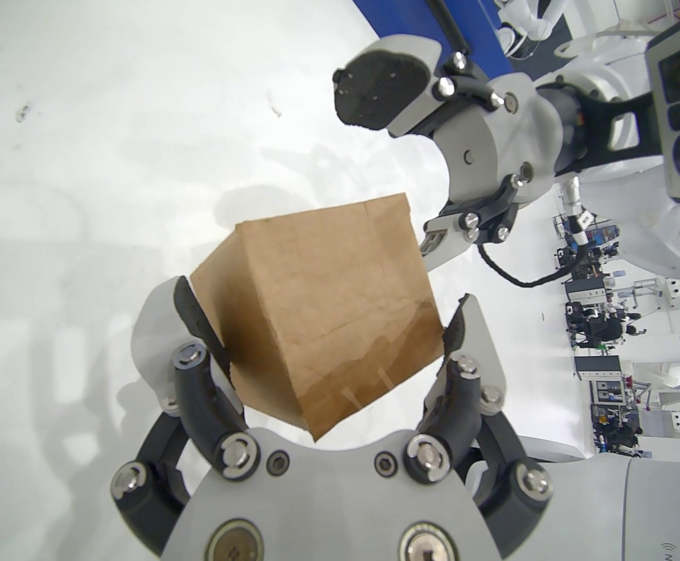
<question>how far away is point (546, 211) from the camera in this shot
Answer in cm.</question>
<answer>535.5 centimetres</answer>
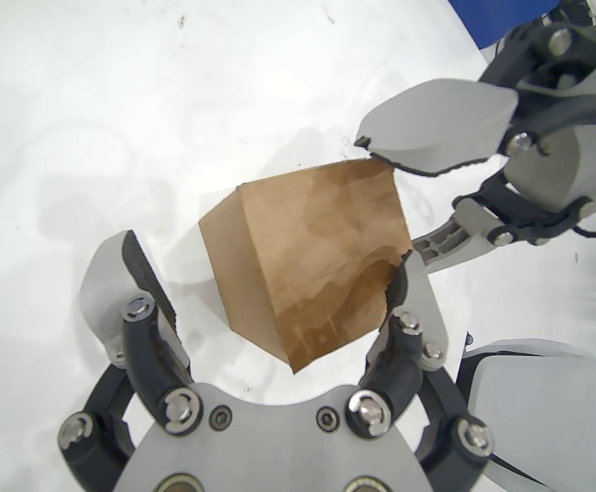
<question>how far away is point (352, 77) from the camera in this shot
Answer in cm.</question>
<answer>26.0 centimetres</answer>
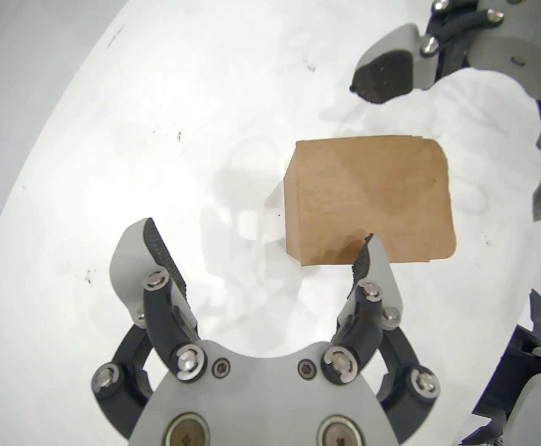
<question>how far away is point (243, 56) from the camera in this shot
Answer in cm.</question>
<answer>21.3 centimetres</answer>
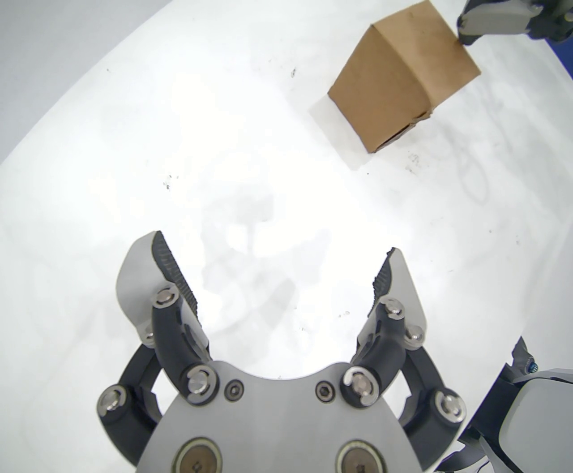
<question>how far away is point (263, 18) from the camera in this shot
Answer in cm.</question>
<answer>22.1 centimetres</answer>
